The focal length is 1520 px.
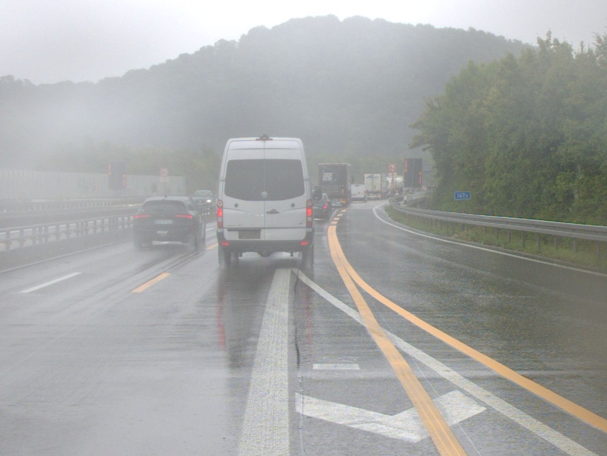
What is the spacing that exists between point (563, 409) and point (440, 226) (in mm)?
50294

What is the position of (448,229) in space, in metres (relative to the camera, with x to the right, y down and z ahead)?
(5.33, 0.06, 55.76)

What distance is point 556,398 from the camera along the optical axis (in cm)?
1129

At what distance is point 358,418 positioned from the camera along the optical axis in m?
10.4

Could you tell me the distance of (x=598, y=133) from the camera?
168 ft

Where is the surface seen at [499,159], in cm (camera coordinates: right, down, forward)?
(916, -320, 7084)

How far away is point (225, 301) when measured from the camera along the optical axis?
30.2 meters

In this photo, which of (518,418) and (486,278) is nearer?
(518,418)

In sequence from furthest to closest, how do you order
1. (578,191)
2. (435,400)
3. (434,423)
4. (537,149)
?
(537,149), (578,191), (435,400), (434,423)

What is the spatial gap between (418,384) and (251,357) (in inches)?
711

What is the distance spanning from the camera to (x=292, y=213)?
98.1ft

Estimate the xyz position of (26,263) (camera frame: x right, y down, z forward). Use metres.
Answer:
(-5.51, 0.69, 30.20)

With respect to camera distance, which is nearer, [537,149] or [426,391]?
[426,391]

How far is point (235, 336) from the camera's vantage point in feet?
98.4

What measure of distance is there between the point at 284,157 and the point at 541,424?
20.1 meters

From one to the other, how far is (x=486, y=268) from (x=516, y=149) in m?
13.9

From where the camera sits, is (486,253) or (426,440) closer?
(426,440)

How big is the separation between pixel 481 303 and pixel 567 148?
675 centimetres

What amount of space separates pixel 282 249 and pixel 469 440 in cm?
2058

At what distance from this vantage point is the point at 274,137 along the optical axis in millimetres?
30049

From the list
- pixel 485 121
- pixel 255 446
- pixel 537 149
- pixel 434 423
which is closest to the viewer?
pixel 255 446

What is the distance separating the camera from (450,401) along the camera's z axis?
11.3 meters

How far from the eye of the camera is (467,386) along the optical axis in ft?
39.7
